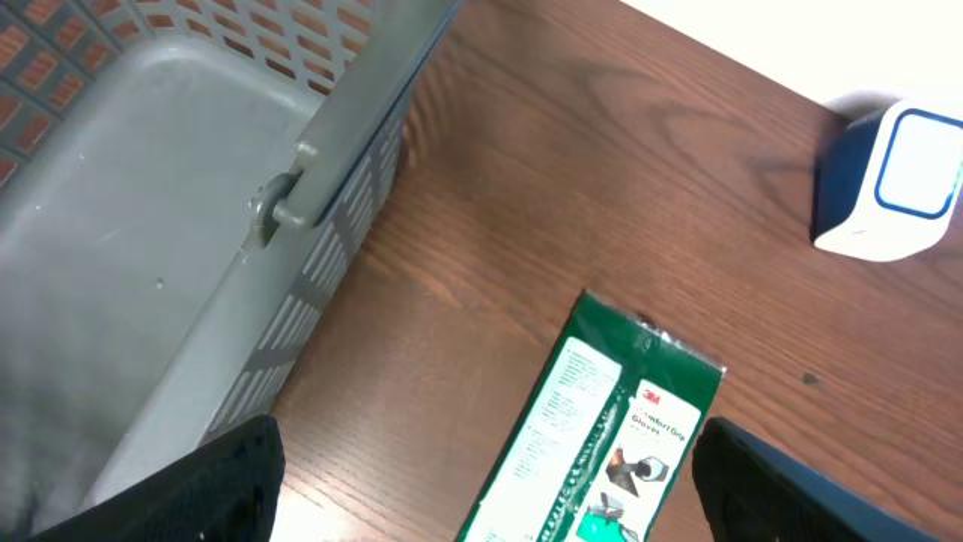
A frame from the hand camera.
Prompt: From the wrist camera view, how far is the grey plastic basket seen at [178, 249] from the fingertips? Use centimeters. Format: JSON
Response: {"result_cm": 35.3}

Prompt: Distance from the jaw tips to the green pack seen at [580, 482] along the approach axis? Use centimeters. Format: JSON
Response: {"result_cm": 20.0}

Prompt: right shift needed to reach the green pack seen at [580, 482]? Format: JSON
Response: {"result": true}

